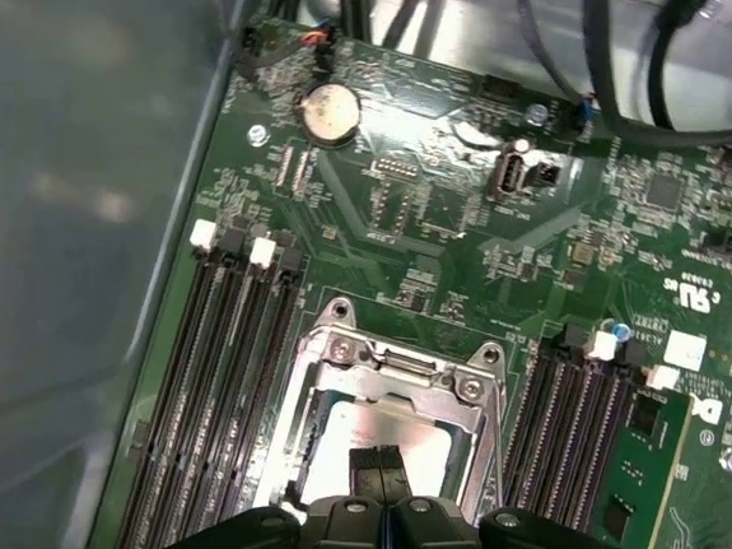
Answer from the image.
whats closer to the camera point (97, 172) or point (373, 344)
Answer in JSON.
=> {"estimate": "point (97, 172)"}
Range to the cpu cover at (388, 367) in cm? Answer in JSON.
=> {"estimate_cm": 17.4}
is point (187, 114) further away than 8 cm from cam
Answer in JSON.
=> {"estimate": true}
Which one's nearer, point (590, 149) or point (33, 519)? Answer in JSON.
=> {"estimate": "point (33, 519)"}
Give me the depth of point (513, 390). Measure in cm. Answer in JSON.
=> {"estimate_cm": 18.0}
